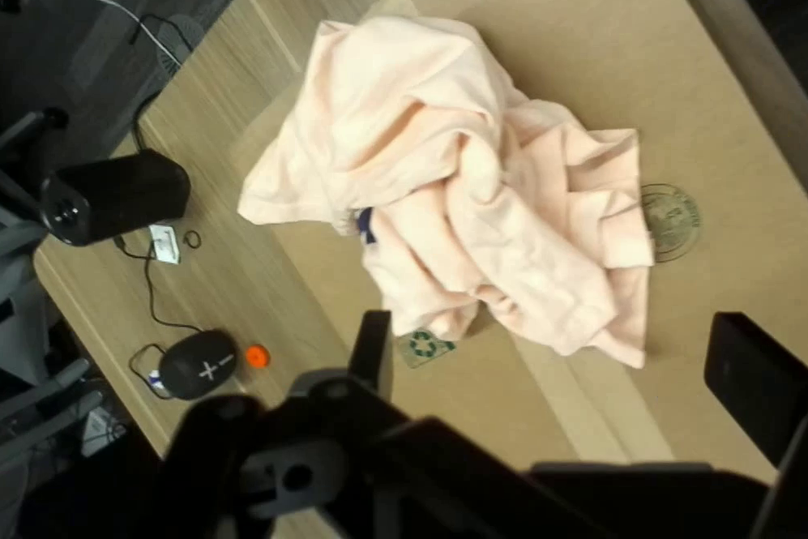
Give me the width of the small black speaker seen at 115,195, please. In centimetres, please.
Roughly 11.0 cm.
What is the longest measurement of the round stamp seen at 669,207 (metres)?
Around 0.046 m, longest side.
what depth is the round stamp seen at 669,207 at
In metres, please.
It's 0.369 m away.
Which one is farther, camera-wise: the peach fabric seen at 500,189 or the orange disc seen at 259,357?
The orange disc is the farther one.
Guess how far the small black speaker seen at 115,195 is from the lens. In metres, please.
Depth: 0.833 m.
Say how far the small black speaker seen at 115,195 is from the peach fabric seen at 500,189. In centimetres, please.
It comes to 70.2 cm.
